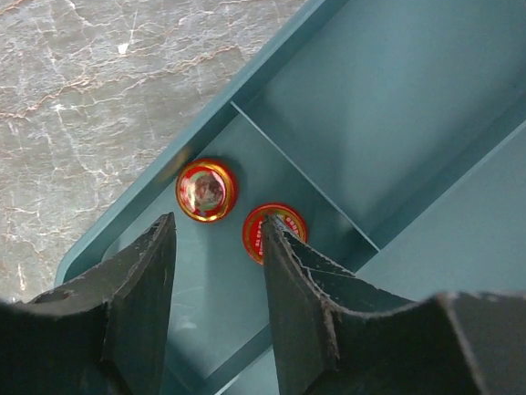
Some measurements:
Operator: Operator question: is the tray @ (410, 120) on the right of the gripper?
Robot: Yes.
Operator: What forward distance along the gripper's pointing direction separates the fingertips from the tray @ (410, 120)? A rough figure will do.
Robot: 3 cm.
